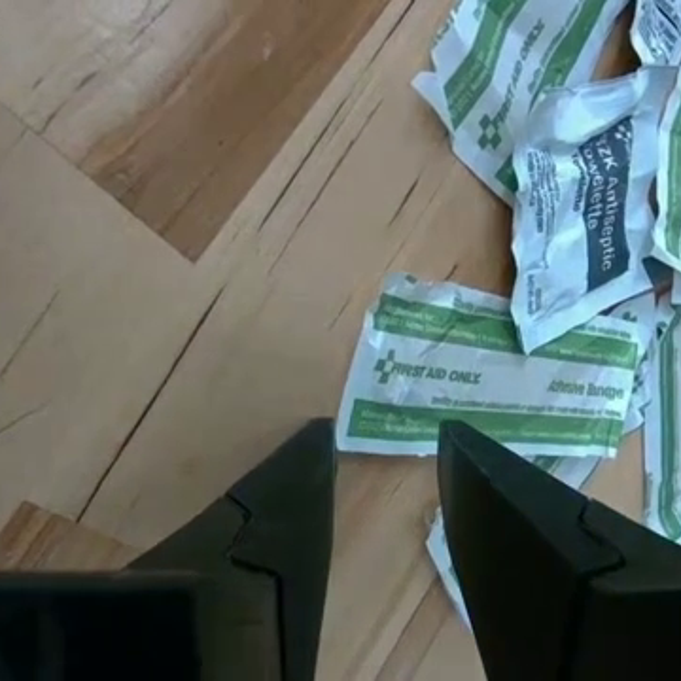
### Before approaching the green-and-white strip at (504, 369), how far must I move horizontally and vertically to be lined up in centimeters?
Right: 3 centimetres, up: 0 centimetres.

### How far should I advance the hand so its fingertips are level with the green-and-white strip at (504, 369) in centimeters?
3 centimetres.

